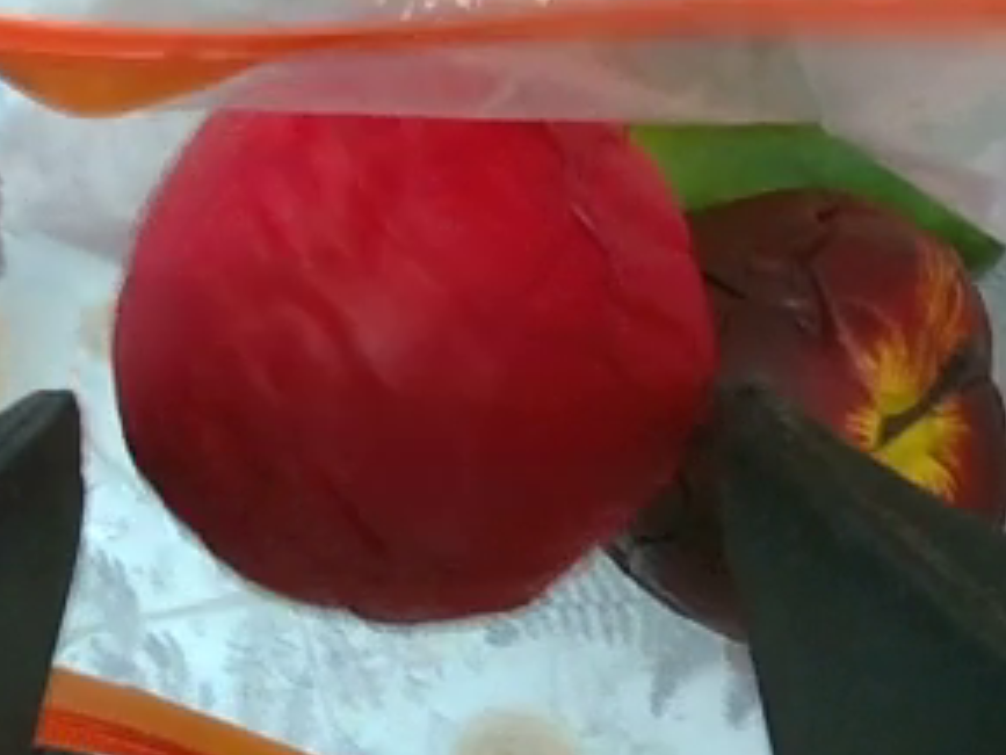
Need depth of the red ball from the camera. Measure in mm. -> The depth at the red ball is 130 mm.
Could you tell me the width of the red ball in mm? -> Width-wise, the red ball comes in at 62 mm.
